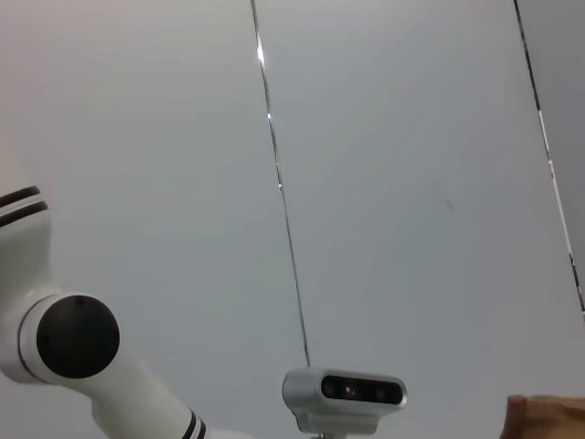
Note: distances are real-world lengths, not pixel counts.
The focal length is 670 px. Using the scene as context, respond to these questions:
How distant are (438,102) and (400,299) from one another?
28.8cm

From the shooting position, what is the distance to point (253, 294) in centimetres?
86.1

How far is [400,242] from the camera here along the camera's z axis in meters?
0.907

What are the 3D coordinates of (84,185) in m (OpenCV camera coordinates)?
(-0.259, -0.042, 0.848)

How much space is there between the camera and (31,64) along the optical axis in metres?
0.864

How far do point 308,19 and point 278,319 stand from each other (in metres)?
0.420

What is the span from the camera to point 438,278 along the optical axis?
35.67 inches

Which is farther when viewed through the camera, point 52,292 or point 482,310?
point 482,310

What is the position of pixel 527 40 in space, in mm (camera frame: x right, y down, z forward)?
(346, -263, 984)

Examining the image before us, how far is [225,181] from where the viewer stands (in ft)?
2.890

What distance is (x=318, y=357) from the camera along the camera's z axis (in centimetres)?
86.1

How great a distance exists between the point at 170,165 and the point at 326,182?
0.680 feet

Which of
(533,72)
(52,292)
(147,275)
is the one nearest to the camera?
(52,292)

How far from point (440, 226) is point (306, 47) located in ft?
1.021

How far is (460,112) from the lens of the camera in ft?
3.131

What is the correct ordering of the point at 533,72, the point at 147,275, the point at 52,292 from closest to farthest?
the point at 52,292, the point at 147,275, the point at 533,72

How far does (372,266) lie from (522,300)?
0.215 meters

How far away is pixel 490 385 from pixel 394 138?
1.172ft

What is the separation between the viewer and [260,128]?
0.903 metres

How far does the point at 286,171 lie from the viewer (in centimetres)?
89.8

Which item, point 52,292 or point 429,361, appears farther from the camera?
point 429,361

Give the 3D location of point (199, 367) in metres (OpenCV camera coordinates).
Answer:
(-0.114, 0.182, 0.833)

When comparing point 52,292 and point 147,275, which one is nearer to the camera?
point 52,292
